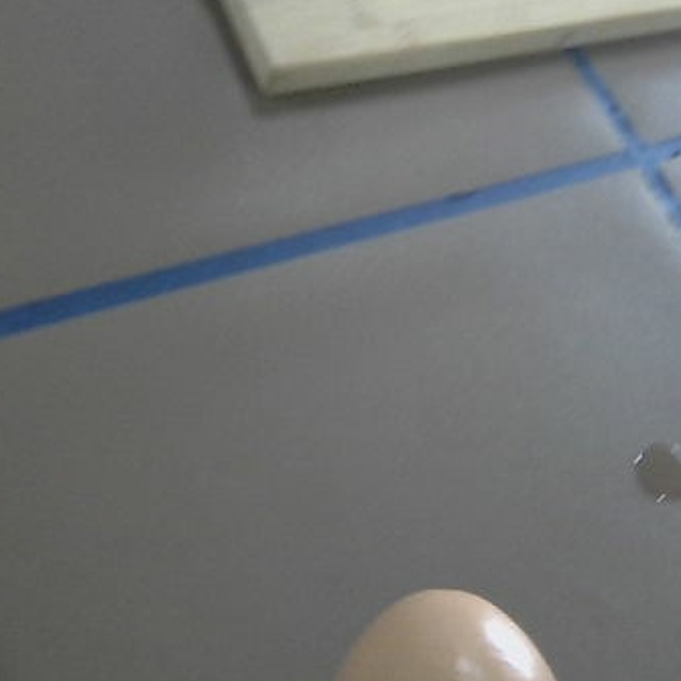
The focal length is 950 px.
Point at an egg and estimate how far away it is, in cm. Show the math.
Position in the image: (444, 663)
Edge pixels: (344, 661), (545, 661)
Apparent span = 545 − 344 = 201 px
Physical span ≈ 3.4 cm
Distance = focal length × physical span / apparent span = 950 × 3.4 / 201 = 16.1 cm
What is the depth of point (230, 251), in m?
0.328
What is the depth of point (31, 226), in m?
0.315
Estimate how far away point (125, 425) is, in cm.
29.3
